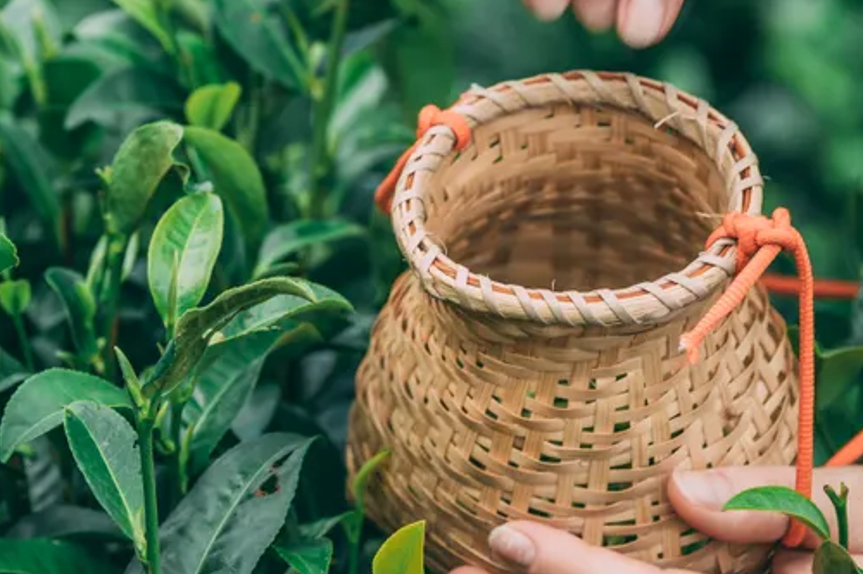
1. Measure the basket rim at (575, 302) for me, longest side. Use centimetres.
11.1 cm
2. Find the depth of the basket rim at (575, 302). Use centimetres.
74.9 cm
